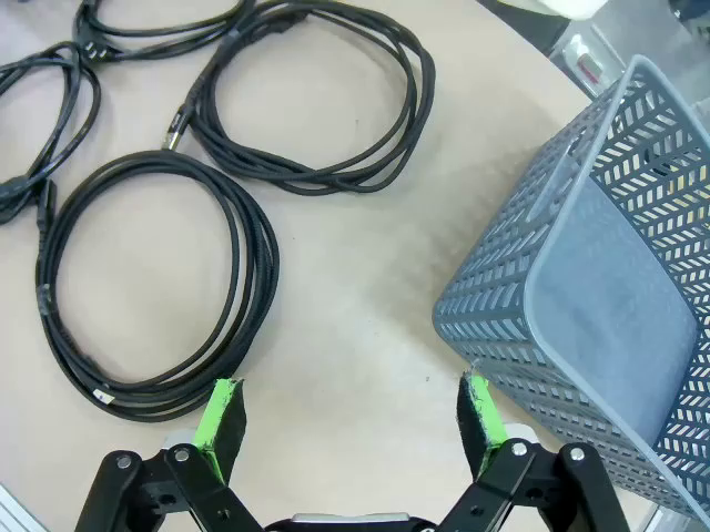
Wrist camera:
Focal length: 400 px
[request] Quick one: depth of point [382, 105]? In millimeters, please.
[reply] ~282 mm
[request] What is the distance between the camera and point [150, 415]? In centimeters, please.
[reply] ~21.7 cm
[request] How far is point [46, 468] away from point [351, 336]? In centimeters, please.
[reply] ~24.6 cm
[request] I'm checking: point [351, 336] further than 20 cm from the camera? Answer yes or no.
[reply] Yes
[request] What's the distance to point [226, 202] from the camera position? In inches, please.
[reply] ~9.7 in
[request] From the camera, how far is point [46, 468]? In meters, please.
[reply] ~0.201 m
